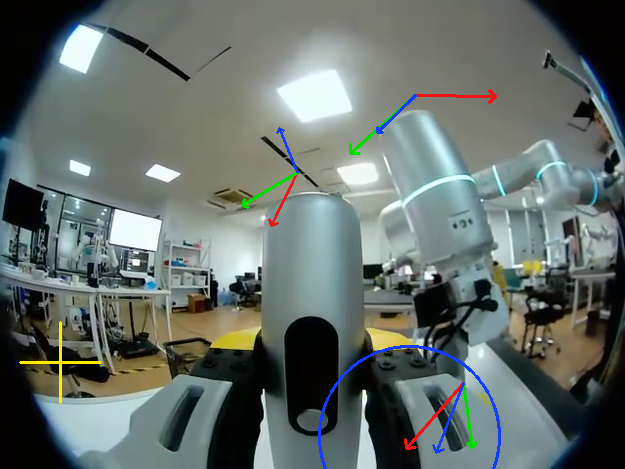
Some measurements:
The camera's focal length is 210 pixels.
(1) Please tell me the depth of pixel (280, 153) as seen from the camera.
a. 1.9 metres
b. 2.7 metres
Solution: b
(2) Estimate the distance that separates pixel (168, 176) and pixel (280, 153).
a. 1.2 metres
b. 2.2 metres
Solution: b
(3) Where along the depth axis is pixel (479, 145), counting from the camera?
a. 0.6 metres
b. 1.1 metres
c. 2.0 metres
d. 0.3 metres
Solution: c
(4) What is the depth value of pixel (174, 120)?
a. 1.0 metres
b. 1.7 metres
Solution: b
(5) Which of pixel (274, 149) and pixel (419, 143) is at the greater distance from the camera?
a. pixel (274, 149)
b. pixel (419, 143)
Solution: a
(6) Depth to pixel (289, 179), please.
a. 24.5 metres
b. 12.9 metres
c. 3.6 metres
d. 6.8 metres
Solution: c
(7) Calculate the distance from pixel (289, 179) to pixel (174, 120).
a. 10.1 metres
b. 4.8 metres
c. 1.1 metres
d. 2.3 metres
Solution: d
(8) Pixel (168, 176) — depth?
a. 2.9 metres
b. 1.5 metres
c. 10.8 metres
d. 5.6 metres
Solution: a
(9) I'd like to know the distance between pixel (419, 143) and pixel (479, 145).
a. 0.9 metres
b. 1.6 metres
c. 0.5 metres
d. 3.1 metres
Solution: d
